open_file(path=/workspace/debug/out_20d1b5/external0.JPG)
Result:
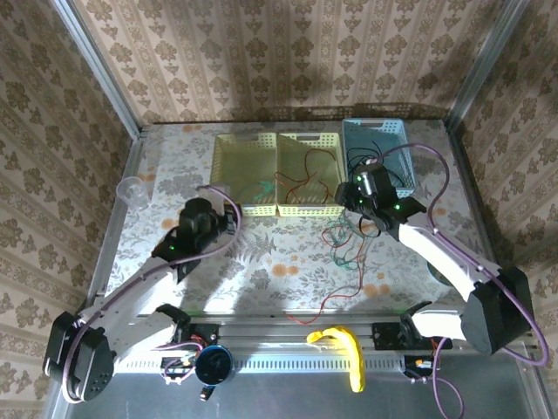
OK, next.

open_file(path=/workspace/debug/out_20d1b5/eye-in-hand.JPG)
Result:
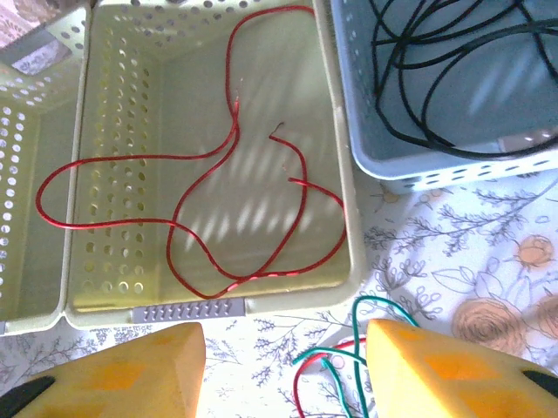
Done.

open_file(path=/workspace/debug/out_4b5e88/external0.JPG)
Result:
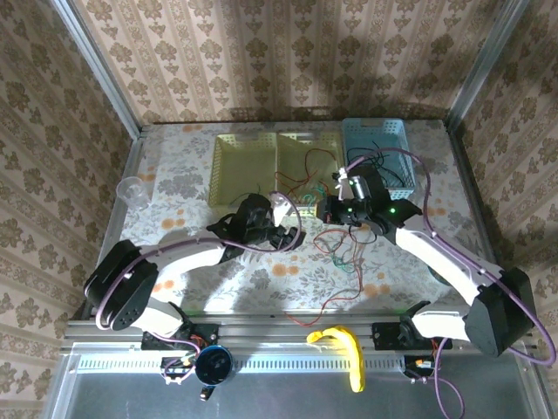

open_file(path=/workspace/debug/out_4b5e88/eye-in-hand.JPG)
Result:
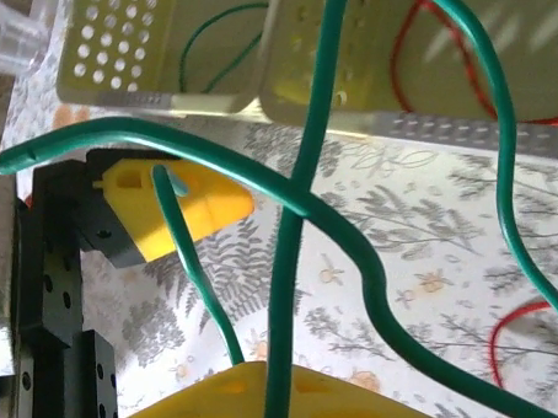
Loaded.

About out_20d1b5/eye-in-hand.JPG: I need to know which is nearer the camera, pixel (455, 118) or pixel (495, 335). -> pixel (495, 335)
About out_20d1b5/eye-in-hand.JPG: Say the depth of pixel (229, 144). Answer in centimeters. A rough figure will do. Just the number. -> 31
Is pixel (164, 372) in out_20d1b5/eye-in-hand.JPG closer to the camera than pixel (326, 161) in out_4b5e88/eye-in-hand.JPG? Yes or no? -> yes
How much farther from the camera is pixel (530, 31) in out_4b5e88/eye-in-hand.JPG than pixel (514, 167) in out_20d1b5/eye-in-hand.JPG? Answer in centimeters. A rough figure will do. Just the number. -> 4
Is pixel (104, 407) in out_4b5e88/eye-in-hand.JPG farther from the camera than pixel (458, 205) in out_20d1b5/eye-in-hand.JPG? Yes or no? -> no
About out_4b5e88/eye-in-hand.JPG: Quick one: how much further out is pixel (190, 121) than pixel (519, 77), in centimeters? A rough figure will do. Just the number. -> 14
